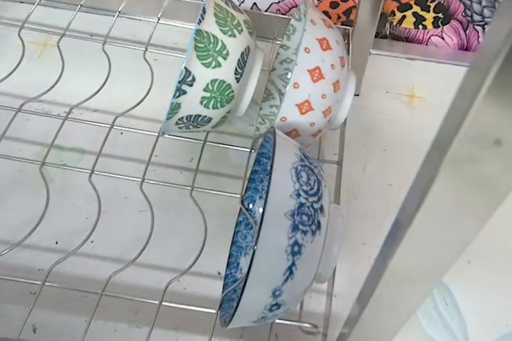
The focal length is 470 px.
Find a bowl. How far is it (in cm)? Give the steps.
Position in the image: (220, 70)
Edges: (199, 131), (241, 9)
Apparent size = √((241 − 199)² + (131 − 9)²) = 129 px
Physical size ≈ 9.0 cm
Distance from the camera = focal length × physical size / apparent size = 470 × 9.0 / 129 = 32.8 cm
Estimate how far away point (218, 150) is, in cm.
42.1
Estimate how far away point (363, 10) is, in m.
0.394
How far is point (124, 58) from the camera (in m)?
0.463
